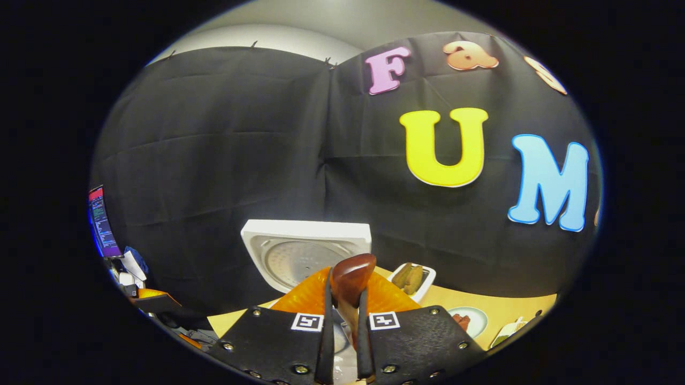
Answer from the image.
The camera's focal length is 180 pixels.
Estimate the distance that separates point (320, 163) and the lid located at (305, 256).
31.7 in.
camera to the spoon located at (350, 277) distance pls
3.8 in.
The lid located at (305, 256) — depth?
11.0 in.
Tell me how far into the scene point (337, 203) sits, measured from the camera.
37.9 in.
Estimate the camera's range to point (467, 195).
18.0 in.
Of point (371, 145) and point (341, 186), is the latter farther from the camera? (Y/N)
Y.
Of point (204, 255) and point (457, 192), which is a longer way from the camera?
Point (204, 255).
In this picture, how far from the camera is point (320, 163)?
39.5 in.
